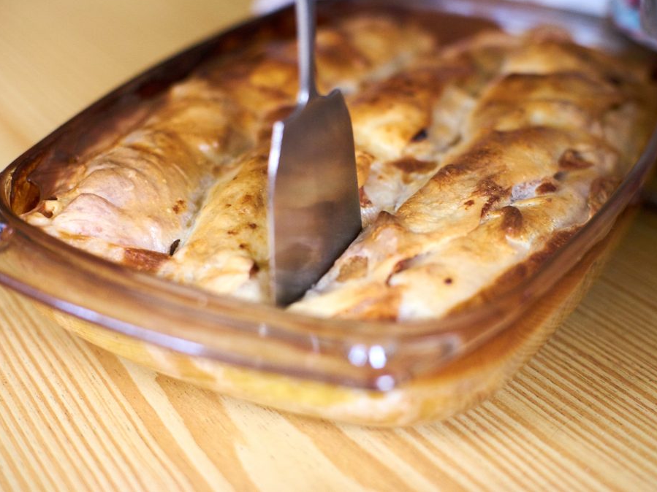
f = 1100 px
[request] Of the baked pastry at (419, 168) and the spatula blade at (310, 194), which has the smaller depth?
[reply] The spatula blade is the nearer one.
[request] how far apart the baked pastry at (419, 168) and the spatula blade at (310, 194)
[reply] It's about 9.4 centimetres.
